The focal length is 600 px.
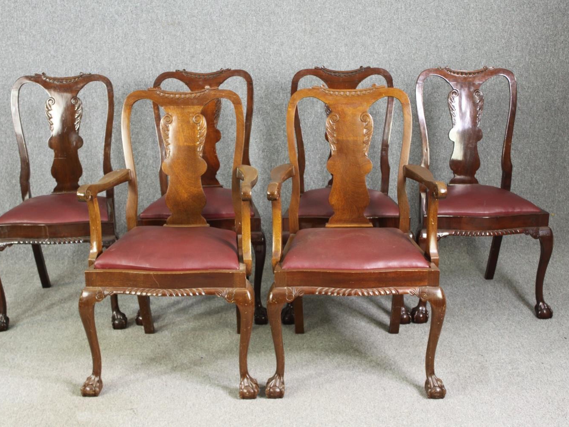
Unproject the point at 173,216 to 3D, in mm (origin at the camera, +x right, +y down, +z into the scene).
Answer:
(-452, 13, 2434)

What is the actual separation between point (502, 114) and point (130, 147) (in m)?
2.10

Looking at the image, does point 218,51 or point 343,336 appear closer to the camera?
point 343,336

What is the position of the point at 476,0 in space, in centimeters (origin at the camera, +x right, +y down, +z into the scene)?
(104, -115, 324)

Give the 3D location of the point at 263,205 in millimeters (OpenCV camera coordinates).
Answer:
(-123, -49, 3521)

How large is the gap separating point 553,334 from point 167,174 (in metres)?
1.77

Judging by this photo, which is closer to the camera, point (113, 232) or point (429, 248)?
point (429, 248)

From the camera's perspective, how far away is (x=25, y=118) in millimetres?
3379

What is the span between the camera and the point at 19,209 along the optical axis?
262 centimetres

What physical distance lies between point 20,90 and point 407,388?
261cm

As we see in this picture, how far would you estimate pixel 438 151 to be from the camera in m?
3.42

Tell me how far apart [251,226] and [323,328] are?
21.7 inches

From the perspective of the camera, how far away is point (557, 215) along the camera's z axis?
3.59 m

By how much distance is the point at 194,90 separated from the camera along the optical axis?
2.90 m

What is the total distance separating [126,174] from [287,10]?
1417mm

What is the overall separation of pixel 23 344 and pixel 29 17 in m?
1.78

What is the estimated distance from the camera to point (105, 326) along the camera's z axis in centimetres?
270

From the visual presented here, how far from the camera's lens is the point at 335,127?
239cm

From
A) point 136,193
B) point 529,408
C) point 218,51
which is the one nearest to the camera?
point 529,408

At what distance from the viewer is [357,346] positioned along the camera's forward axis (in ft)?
8.15

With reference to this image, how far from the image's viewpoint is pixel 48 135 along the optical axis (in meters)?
3.39

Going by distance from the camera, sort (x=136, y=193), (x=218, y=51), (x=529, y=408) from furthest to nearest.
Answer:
(x=218, y=51)
(x=136, y=193)
(x=529, y=408)

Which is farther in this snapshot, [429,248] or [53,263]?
[53,263]
